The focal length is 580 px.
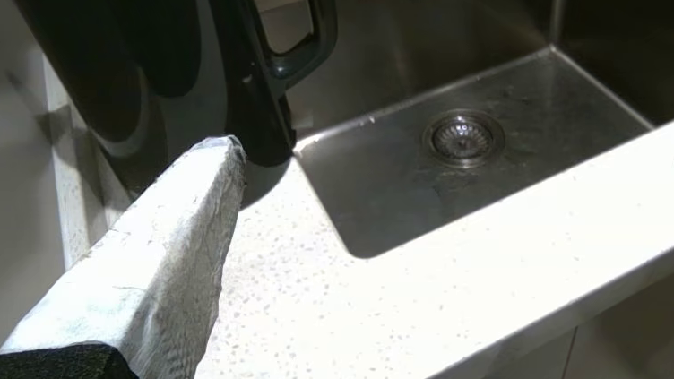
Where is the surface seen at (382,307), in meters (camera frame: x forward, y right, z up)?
(0.389, 0.031, -0.079)

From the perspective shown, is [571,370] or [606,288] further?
[571,370]

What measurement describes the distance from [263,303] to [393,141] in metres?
0.454

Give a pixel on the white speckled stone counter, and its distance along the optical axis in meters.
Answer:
[341, 337], 0.378 meters

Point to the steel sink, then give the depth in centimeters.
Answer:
(466, 121), 82.7 centimeters

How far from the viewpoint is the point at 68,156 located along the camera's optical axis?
19.21 inches

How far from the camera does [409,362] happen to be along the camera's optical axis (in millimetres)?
358

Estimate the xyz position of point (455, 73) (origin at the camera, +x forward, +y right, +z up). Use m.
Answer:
(0.867, 0.181, 0.175)

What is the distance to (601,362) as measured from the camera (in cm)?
52.3

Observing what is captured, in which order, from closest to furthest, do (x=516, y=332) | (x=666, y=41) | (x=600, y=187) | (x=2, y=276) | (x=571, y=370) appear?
(x=2, y=276)
(x=516, y=332)
(x=600, y=187)
(x=571, y=370)
(x=666, y=41)

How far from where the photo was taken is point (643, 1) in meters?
0.699

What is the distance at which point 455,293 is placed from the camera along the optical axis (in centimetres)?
38.6

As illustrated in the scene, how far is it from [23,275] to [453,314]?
9.76 inches

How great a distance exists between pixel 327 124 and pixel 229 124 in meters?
0.416

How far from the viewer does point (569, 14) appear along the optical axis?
84.7cm

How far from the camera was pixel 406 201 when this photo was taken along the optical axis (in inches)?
29.26

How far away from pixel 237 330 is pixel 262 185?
122 mm

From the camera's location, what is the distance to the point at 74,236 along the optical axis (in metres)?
0.423

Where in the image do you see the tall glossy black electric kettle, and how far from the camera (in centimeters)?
(143, 14), 35.0 centimeters

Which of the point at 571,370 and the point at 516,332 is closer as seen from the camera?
the point at 516,332
